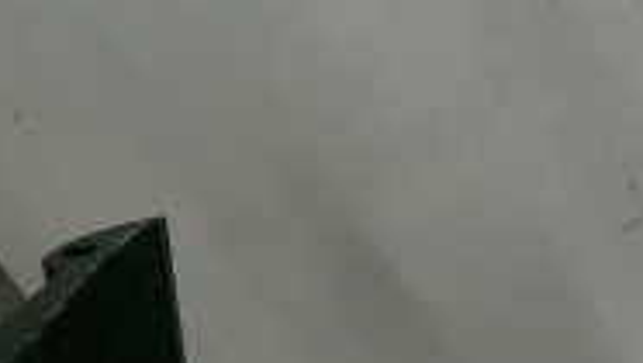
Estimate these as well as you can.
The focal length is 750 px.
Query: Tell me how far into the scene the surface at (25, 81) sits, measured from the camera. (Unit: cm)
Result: That's 19.4cm.
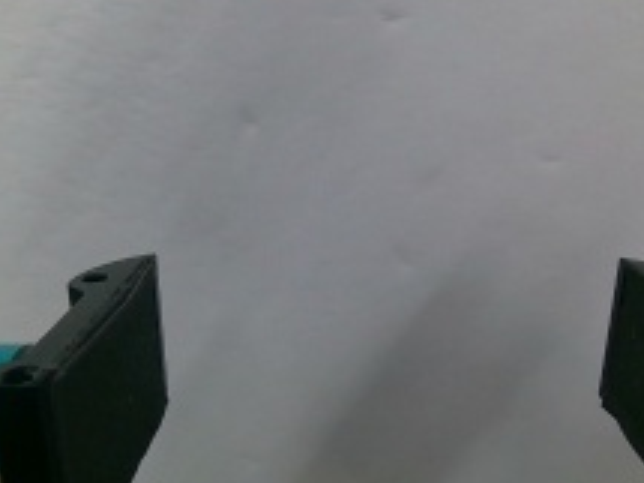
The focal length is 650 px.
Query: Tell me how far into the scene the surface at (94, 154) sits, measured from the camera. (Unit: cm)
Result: That's 14.5cm.
